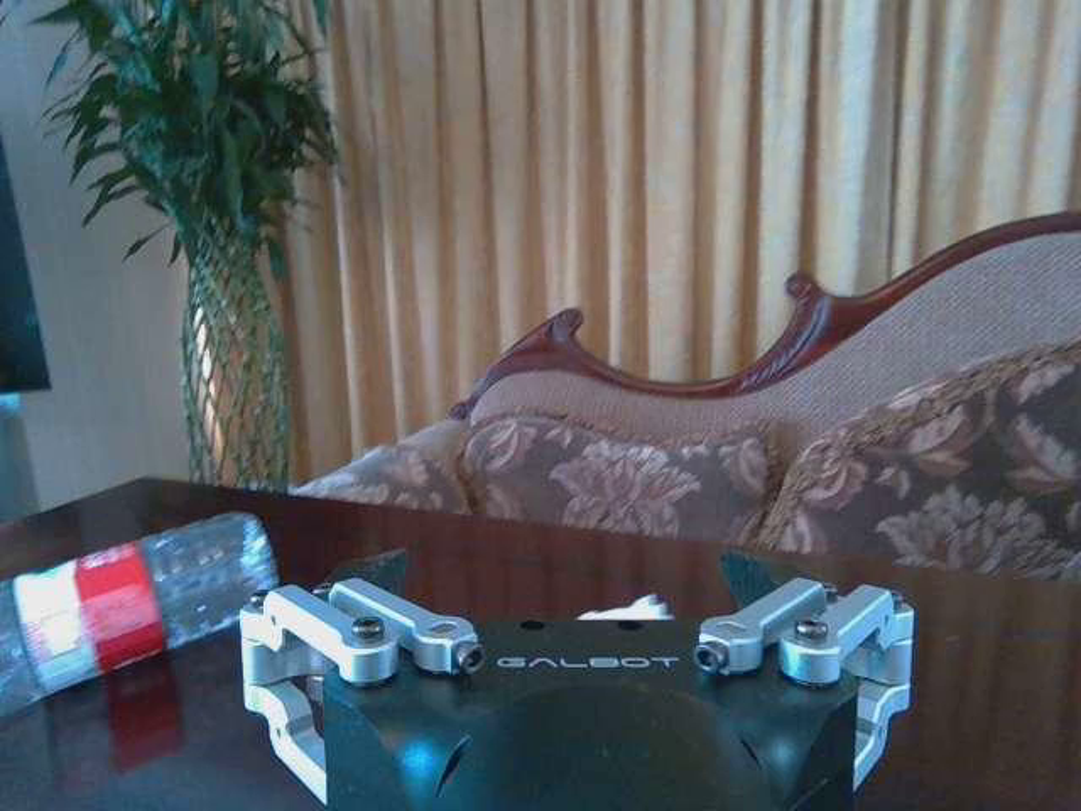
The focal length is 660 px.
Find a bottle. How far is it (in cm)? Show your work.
Pixel: (120, 609)
Opposite edges: (104, 551), (145, 655)
Size in pixels = sqrt((145 - 104)**2 + (655 - 551)**2) = 112 px
True size ~ 5.9 cm
Depth = focal length * true size / size in pixels = 660 * 5.9 / 112 = 34.8 cm
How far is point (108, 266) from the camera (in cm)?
242.7
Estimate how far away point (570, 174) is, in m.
2.15
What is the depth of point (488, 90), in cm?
219.6
